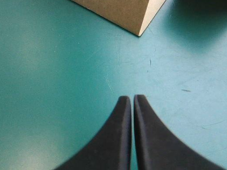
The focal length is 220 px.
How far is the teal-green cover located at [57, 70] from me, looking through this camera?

about 25.3 cm

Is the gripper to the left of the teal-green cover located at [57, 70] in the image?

no

